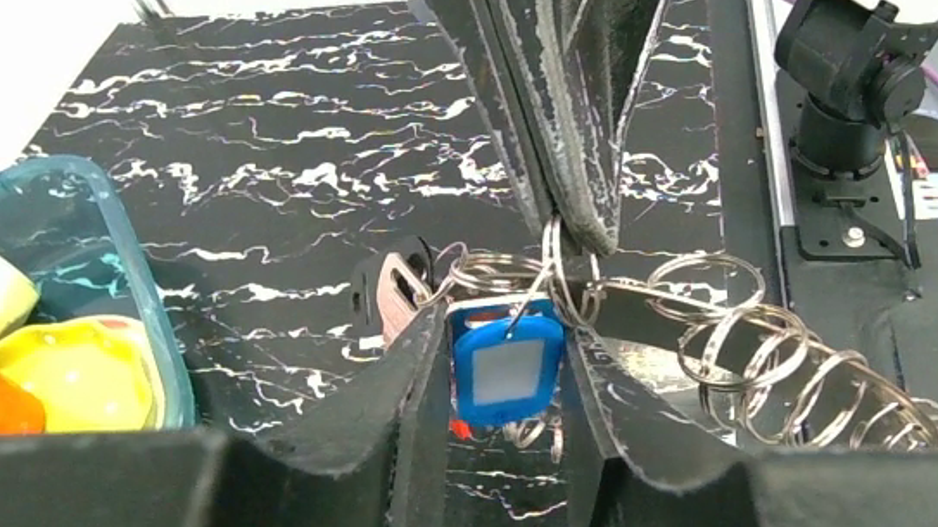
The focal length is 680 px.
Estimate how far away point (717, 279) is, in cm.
48.1
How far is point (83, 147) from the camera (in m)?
0.69
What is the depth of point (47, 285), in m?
0.58
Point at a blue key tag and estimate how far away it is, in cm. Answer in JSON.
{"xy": [505, 374], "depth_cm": 13.1}
